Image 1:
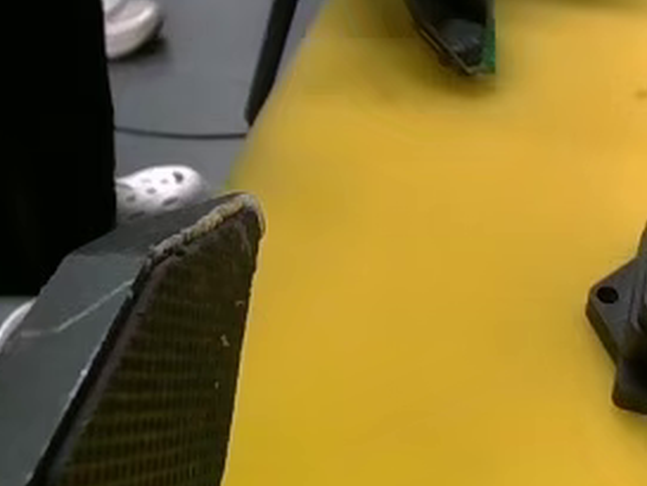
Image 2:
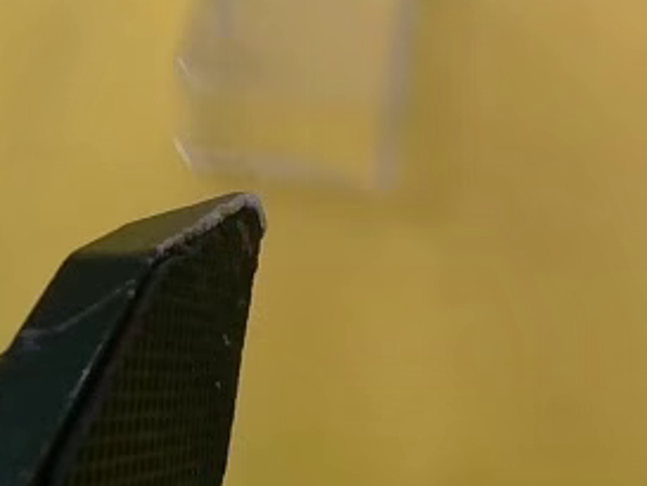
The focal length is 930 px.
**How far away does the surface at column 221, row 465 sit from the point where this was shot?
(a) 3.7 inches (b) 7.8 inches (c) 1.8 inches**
(a) 3.7 inches

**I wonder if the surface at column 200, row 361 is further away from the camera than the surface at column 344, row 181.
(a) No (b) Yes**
(a) No

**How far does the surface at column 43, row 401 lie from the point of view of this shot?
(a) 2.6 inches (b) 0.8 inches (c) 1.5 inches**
(a) 2.6 inches

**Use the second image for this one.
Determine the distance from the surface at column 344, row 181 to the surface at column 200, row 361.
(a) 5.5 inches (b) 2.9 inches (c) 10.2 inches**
(b) 2.9 inches

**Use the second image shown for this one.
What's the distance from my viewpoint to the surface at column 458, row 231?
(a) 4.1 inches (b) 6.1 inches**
(b) 6.1 inches

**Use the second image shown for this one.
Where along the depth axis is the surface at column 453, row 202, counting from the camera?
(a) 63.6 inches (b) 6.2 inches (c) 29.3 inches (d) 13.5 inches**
(b) 6.2 inches

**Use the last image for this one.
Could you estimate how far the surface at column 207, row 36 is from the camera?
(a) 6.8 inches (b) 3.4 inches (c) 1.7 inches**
(a) 6.8 inches

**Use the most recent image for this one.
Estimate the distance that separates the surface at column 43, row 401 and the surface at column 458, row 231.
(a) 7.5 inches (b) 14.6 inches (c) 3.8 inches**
(c) 3.8 inches

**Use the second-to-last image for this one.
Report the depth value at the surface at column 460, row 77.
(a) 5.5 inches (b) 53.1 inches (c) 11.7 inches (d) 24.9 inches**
(c) 11.7 inches

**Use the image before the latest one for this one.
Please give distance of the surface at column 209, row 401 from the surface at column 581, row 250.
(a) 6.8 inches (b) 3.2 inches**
(a) 6.8 inches

